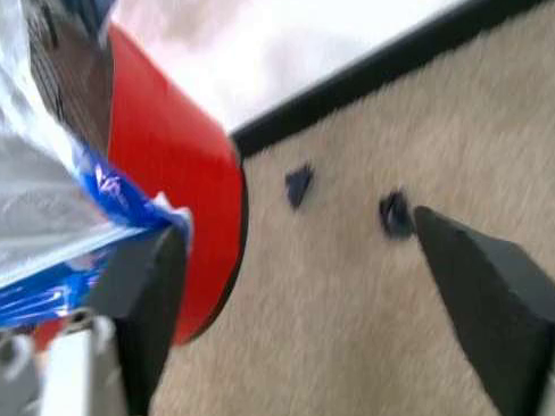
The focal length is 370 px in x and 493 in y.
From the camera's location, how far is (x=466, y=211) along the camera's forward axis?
42.0cm

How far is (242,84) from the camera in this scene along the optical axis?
0.553m

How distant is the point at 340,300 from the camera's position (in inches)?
17.74

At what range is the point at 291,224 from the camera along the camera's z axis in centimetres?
54.2

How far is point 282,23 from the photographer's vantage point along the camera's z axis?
49.7 centimetres

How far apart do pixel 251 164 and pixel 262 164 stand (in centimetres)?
1.9

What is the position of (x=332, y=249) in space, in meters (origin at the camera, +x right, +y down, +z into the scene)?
(0.072, 0.041, 0.488)

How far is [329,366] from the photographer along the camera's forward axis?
0.421m

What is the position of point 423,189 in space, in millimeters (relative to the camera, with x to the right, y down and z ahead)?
(180, -17, 460)

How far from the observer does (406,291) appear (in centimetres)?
41.4

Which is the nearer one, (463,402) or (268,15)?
(463,402)

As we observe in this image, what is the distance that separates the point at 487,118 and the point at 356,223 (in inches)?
7.22

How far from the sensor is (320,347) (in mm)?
437

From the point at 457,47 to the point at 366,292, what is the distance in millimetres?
285

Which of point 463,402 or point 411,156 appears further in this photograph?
point 411,156

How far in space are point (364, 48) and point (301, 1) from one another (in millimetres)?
102
